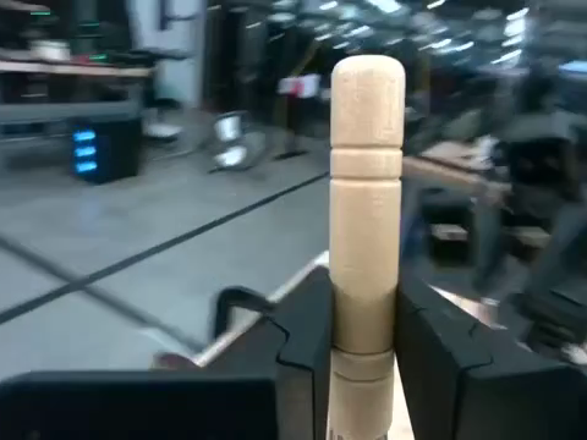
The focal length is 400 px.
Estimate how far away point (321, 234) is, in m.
3.231
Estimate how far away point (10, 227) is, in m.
2.585
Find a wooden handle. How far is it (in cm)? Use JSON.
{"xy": [368, 75], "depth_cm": 8.9}
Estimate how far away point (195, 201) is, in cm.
345.1
